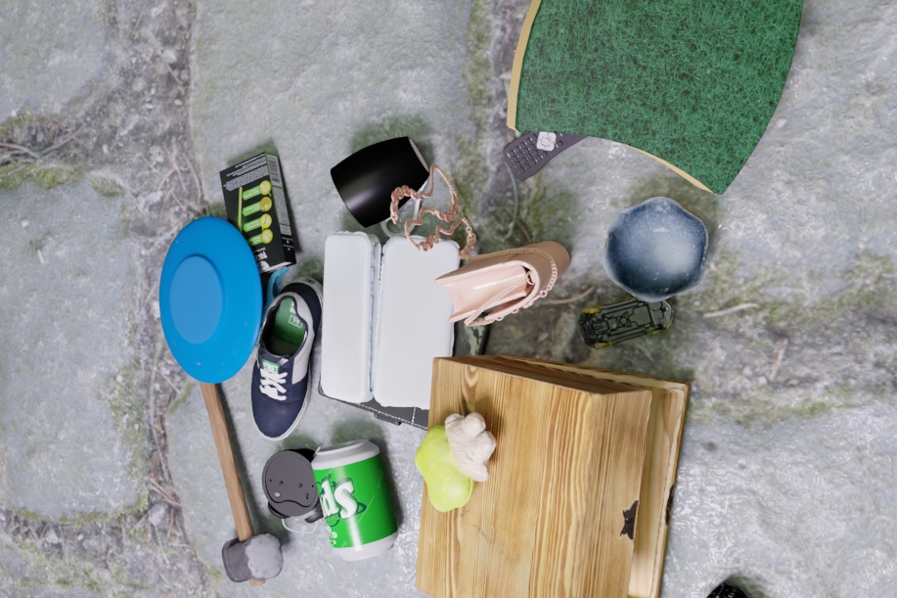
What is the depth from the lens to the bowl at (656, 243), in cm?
96.3
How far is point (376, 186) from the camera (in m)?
1.038
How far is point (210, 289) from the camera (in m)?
1.191
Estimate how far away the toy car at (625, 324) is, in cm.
99.9
